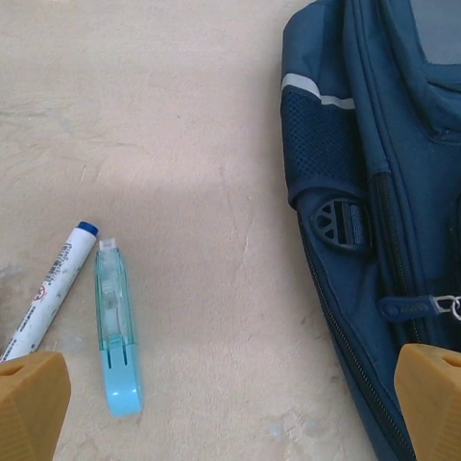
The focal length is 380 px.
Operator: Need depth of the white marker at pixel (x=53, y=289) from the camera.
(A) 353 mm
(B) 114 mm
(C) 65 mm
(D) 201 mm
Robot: (D) 201 mm
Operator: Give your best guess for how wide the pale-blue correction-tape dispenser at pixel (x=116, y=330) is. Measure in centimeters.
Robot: 1.8 cm
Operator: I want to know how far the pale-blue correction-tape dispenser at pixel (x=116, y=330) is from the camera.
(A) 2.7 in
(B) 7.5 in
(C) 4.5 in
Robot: (B) 7.5 in
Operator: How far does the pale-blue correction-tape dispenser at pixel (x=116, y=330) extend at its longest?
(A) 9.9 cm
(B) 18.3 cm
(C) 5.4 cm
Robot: (A) 9.9 cm
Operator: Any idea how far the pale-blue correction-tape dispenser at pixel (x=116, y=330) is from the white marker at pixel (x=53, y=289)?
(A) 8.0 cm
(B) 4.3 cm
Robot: (B) 4.3 cm
